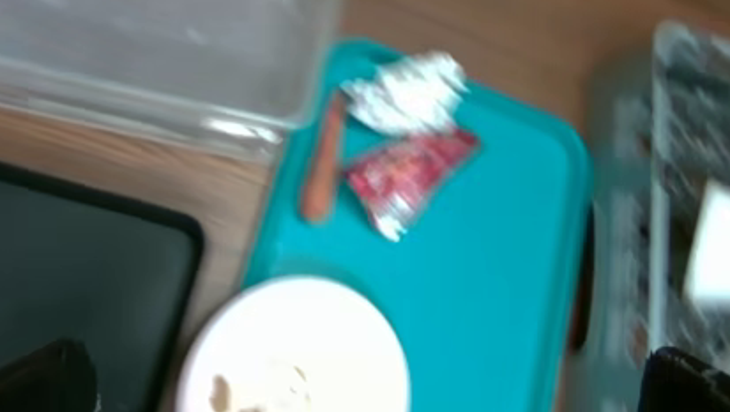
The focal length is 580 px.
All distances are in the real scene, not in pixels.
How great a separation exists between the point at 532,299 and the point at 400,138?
0.674ft

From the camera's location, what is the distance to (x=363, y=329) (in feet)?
1.625

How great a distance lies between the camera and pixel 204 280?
0.477m

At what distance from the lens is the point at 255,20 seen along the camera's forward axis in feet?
1.686

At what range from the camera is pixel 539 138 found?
591 mm

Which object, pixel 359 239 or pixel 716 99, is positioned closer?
pixel 359 239

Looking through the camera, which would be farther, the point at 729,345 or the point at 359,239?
the point at 729,345

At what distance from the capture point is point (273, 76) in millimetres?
513

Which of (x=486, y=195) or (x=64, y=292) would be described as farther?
(x=486, y=195)

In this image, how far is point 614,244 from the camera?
0.545 meters

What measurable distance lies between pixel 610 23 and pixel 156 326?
57.6 cm

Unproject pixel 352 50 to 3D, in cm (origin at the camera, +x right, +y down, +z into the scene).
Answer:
(-1.1, -14.7, 53.3)

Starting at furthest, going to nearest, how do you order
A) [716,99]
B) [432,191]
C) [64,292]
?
[716,99]
[432,191]
[64,292]

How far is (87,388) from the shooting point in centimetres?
9.7

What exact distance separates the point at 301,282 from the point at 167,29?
246 millimetres

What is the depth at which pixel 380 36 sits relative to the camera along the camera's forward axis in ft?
1.827

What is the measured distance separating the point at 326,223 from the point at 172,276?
135 millimetres

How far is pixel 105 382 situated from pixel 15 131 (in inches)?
8.16

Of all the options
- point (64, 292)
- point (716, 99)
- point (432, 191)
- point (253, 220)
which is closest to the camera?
point (64, 292)

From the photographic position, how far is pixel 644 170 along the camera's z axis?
529 millimetres

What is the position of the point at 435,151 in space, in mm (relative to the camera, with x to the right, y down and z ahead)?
(65, -51, 527)

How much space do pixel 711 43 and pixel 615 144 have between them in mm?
136

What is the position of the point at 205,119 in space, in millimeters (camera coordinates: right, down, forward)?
(-128, -70, 459)
